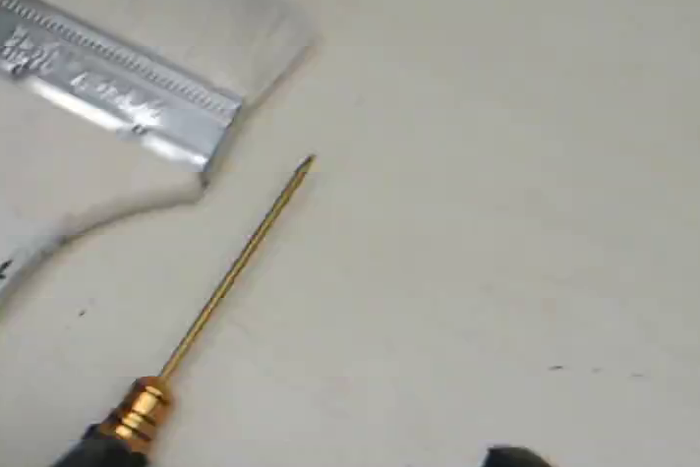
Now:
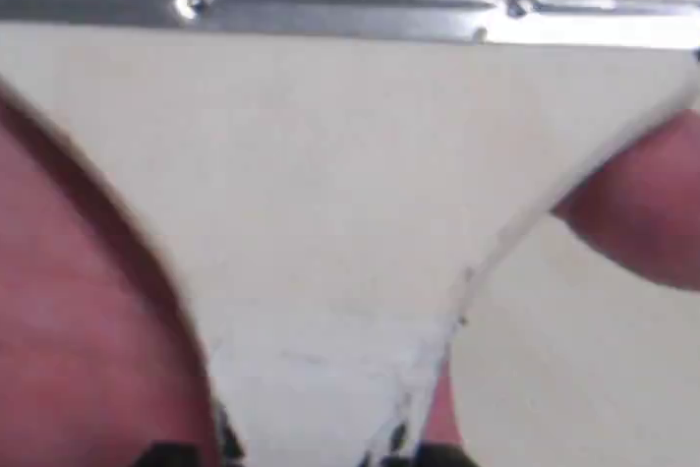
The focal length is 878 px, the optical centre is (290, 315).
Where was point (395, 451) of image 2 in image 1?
moved
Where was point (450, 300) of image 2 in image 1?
moved
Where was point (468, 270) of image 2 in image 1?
moved
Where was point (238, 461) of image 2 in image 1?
moved
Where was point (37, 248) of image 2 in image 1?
out of view
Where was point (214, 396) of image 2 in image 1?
moved
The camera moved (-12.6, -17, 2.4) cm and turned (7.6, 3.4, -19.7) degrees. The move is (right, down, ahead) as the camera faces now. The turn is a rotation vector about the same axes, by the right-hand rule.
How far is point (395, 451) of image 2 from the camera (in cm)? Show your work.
Same point in image 1: it moved, so can't triangulate
Depth by eye ≈ 10.3 cm
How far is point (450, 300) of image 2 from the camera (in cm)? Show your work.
Same point in image 1: it moved, so can't triangulate
Depth by eye ≈ 10.1 cm
